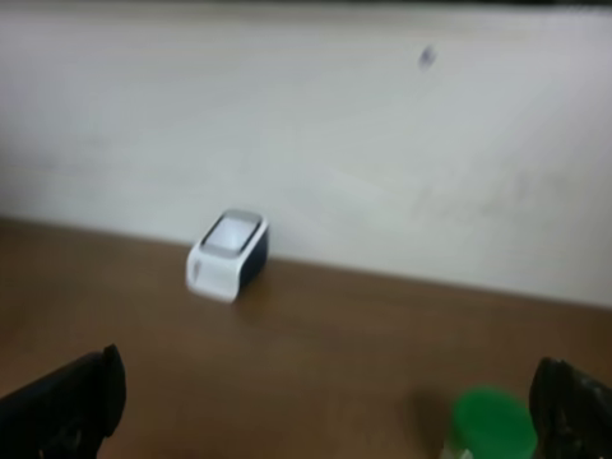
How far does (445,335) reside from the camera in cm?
55.3

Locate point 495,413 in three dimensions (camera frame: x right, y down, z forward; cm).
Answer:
(15.8, 15.4, 34.0)

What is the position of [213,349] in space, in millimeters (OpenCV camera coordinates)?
(-116, 151, 523)

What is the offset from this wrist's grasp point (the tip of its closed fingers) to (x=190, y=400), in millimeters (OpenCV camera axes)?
(-128, 152, 357)

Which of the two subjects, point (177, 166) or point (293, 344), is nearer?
point (293, 344)

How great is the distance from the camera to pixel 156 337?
21.31 inches

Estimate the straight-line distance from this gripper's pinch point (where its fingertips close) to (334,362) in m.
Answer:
0.432

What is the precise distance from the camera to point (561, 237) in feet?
1.934

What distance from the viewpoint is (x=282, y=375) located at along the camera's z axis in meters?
0.488

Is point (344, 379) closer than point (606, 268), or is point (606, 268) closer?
point (344, 379)

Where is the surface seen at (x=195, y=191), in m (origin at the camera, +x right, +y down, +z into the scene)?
(-0.188, -0.064, 0.713)

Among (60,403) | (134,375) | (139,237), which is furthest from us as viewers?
(139,237)

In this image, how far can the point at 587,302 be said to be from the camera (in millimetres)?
622

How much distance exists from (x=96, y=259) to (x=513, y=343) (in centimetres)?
66.3

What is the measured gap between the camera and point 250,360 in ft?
1.667

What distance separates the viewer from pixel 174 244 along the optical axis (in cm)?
76.7

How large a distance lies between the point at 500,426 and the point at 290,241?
44.5 centimetres

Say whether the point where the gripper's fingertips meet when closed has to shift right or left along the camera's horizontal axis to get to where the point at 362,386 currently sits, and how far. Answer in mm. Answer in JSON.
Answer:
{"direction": "right", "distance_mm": 63}

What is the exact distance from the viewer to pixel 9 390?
1.509 ft

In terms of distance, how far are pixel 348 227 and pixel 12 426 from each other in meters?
0.615

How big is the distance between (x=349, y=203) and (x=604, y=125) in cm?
35.4

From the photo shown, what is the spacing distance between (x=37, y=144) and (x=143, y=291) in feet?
1.194

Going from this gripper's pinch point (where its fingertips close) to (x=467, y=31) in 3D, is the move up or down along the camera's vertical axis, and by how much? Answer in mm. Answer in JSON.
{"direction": "up", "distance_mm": 283}

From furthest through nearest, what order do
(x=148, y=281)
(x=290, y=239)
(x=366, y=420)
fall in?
(x=290, y=239)
(x=148, y=281)
(x=366, y=420)

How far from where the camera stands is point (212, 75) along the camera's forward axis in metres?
0.617

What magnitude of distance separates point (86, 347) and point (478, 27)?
63.2 cm

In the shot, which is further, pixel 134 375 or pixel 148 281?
pixel 148 281
